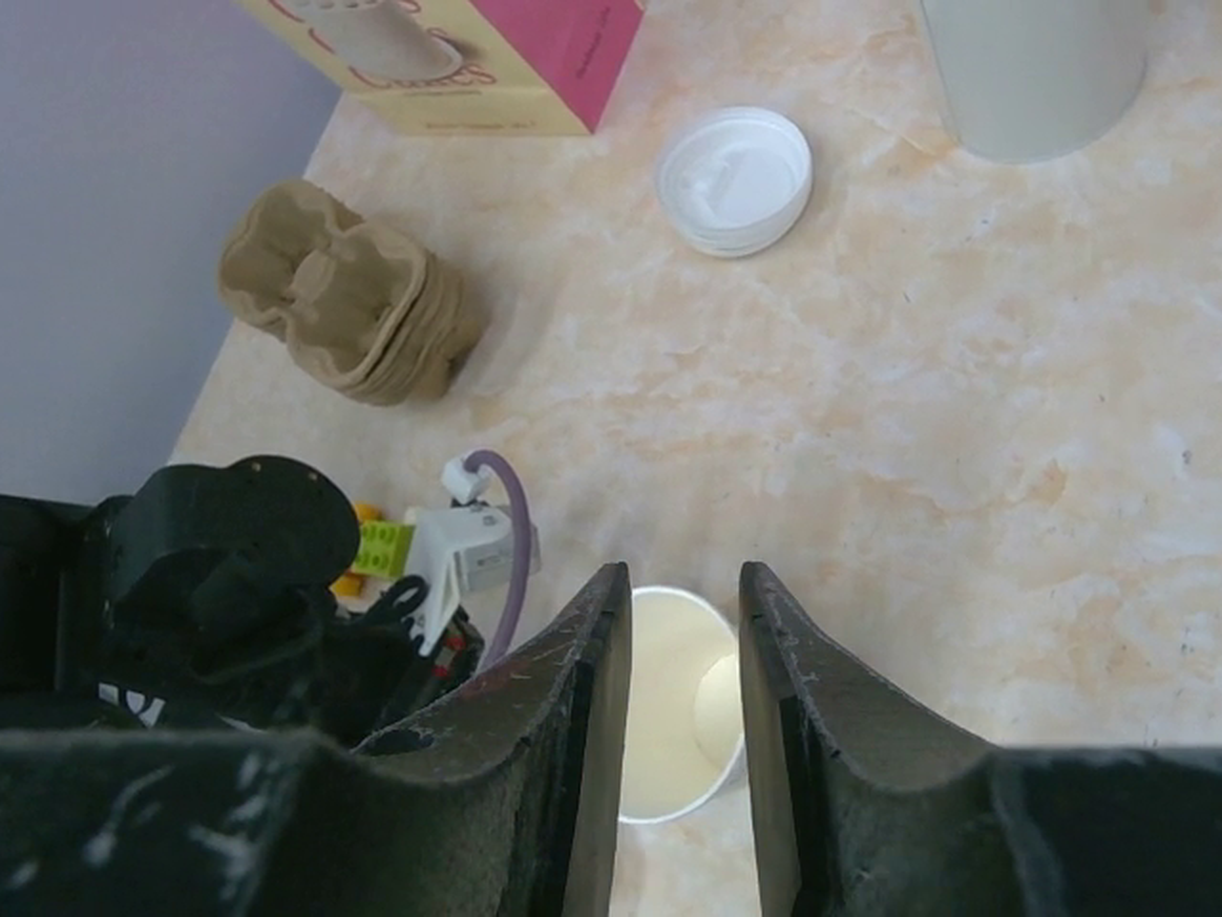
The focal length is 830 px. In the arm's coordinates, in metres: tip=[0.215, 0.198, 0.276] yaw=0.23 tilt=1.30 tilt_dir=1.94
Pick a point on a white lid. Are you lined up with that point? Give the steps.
White lid: pixel (737, 161)
Going straight down, the gripper lands at: (950, 719)
Error right in the image ~ -0.080 m
Error up in the image ~ 0.316 m
Image right, in the arm's axes = (cos(yaw), sin(yaw)) = (cos(0.23), sin(0.23)) = (0.974, 0.228)
Image up, in the arm's axes = (-sin(yaw), cos(yaw)) = (-0.228, 0.974)
Move = error right * image right + error up * image up = -0.080 * (0.974, 0.228) + 0.316 * (-0.228, 0.974) = (-0.150, 0.290) m
Target = tip + move = (0.215, 0.198) + (-0.150, 0.290) = (0.065, 0.488) m
Distance to move = sqrt((-0.150)**2 + 0.290**2) = 0.326 m
Lined up (within 0.02 m)? 0.326 >= 0.02, so no
